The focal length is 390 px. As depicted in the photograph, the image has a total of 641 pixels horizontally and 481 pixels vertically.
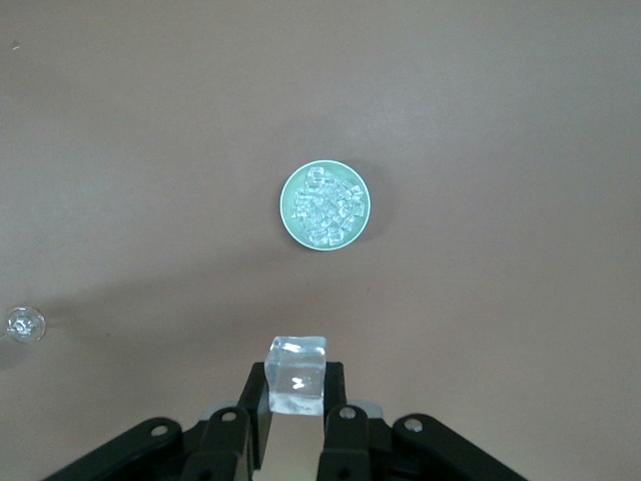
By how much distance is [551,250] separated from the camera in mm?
625

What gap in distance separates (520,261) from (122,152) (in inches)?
26.41

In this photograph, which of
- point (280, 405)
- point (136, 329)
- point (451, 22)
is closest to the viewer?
point (280, 405)

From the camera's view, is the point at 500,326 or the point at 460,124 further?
the point at 500,326

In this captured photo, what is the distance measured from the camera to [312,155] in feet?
2.017

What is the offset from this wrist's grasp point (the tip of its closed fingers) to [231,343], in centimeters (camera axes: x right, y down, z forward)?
(-14.7, 11.6, 50.8)

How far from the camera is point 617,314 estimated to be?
0.639 metres

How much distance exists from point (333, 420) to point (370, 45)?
59.0cm

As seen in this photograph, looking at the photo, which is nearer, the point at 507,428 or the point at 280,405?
the point at 280,405

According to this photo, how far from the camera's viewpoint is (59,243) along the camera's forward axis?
65.3 centimetres

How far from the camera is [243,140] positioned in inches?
24.20

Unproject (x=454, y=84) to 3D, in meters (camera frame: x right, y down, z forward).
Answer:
(0.201, -0.241, 0.589)

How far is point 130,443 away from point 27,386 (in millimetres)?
799

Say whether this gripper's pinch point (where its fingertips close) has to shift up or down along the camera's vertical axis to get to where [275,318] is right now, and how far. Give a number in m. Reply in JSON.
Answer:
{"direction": "down", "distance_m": 0.070}

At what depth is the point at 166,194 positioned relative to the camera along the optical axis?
633mm

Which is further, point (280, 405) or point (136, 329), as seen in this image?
point (136, 329)

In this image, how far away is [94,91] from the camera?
24.02 inches

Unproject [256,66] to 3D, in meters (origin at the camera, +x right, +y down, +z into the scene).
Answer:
(-0.102, -0.271, 0.595)

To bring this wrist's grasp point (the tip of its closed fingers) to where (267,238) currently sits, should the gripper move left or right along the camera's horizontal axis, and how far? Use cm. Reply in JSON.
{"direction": "left", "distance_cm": 7.9}

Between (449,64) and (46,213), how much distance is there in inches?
27.39

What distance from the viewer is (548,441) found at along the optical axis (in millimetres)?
683

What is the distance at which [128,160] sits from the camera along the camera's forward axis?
2.054 feet

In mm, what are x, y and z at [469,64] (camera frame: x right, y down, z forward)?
(222, -269, 584)

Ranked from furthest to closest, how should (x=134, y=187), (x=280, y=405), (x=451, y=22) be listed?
(x=134, y=187), (x=451, y=22), (x=280, y=405)

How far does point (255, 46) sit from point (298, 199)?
0.244 meters

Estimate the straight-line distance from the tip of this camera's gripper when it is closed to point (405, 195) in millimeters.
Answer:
496

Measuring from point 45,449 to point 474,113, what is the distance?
0.965 meters
